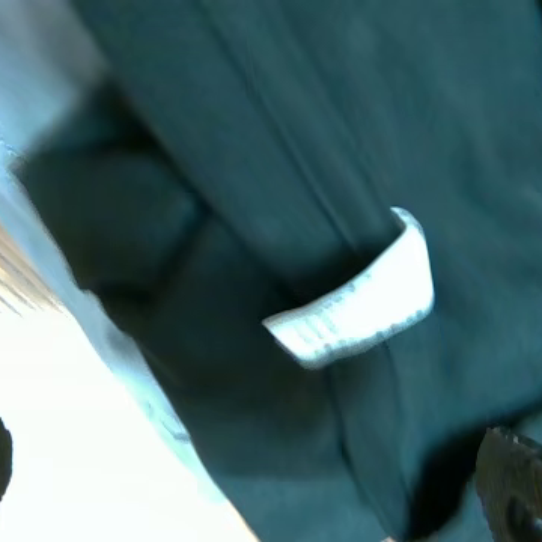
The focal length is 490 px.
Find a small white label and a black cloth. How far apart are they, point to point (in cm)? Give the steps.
Small white label: at (333, 328), depth ≈ 9.9 cm
Black cloth: at (518, 118), depth ≈ 10.9 cm
Offset in the image plane ≈ 6.3 cm
Depth offset = 10.9 - 9.9 = 1.0 cm
Total distance = sqrt(offset in the image plane^2 + depth offset^2) = sqrt(6.3^2 + 1.0^2) = 6.4 cm
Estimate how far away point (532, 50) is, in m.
0.108
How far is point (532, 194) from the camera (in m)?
0.112
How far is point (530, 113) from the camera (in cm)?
11.0
